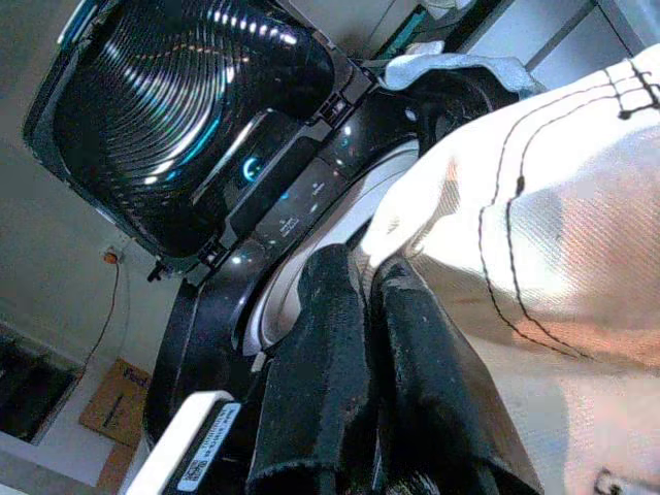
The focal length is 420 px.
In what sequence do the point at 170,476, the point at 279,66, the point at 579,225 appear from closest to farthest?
the point at 579,225 < the point at 170,476 < the point at 279,66

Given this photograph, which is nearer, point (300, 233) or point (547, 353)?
point (547, 353)

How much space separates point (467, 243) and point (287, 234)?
0.636 meters

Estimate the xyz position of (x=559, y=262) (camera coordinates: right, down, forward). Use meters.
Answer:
(0.046, 0.004, 0.084)

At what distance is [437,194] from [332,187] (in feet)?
1.927

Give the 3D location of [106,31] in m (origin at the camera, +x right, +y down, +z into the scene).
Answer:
(-0.331, -0.312, 0.619)

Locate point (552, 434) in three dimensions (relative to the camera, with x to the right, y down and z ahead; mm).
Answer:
(49, 42, 91)

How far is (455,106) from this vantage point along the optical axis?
42.9 cm

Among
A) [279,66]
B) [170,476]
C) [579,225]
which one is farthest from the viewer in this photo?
[279,66]

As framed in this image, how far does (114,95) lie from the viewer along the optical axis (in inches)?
25.58

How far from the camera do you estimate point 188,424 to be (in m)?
0.132

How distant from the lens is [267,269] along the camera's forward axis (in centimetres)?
74.3

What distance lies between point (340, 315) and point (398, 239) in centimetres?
3.2

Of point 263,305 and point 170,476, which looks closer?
point 170,476

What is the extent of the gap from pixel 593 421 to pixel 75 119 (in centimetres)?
77.6

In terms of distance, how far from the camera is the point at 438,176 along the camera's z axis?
102 millimetres

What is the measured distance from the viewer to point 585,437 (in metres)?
0.091

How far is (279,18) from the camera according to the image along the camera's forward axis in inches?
24.34

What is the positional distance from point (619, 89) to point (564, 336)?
0.057m

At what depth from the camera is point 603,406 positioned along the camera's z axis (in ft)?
0.299

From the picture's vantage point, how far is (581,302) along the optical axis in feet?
0.283

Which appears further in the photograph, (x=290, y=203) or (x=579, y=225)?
(x=290, y=203)

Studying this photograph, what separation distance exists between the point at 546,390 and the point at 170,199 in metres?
0.682
